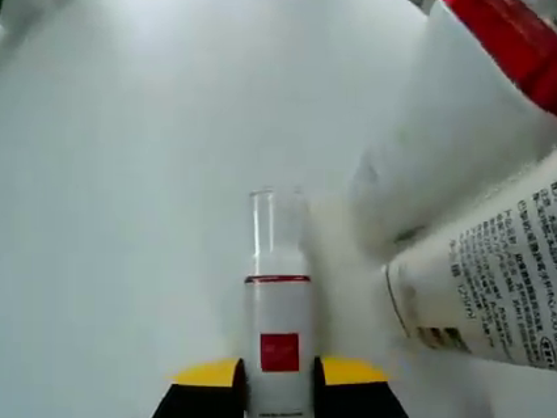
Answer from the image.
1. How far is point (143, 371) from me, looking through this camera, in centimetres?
11.7 cm
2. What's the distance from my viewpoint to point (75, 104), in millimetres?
182 mm
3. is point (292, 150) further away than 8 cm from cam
yes
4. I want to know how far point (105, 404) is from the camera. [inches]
4.2 in
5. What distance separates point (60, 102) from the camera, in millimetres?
184 mm
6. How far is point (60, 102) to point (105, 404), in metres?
0.249 m
